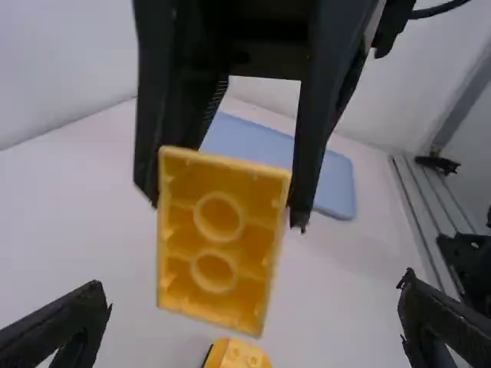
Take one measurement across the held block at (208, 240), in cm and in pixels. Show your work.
Real span ~ 3.3 cm
Endpoints: (157, 231), (279, 254)
Span in the image = sqrt((279 - 157)**2 + (254 - 231)**2) = 124 px
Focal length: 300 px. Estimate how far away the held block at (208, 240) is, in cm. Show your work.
Distance from the camera = focal length * real span / span in the image = 300 * 3.3 / 124 = 8.0 cm
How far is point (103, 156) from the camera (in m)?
0.505
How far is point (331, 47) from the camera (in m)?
0.066
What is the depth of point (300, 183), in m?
0.070
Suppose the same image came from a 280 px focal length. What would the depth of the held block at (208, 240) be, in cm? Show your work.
Distance from the camera = focal length * real span / span in the image = 280 * 3.3 / 124 = 7.5 cm
